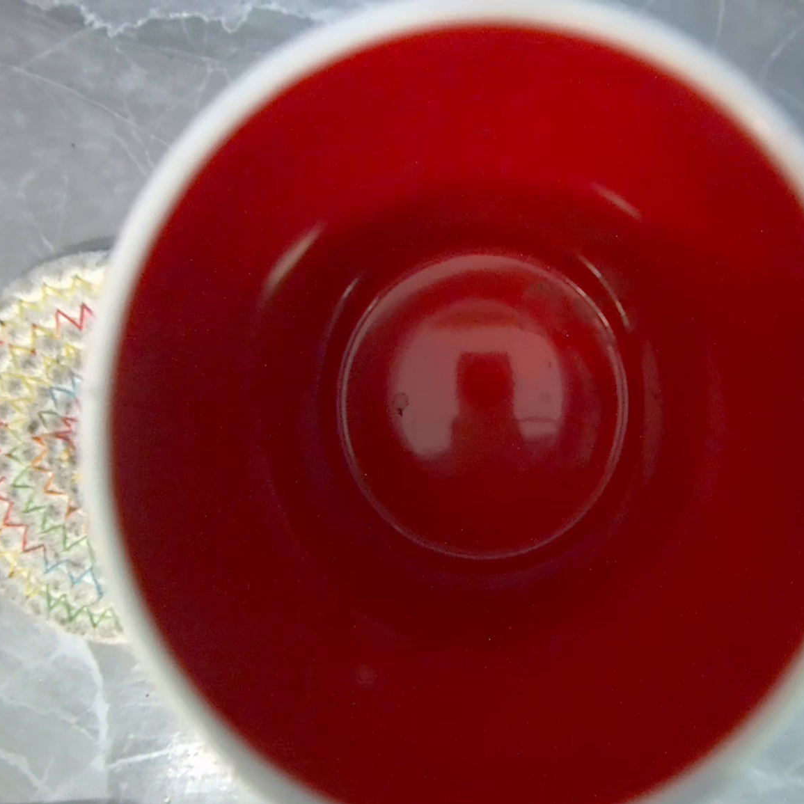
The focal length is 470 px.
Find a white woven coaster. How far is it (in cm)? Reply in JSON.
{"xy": [8, 398], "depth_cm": 13.5}
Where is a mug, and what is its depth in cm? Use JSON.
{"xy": [491, 433], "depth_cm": 12.1}
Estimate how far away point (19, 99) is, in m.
0.136
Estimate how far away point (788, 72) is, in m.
0.128
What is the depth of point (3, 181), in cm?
13.8
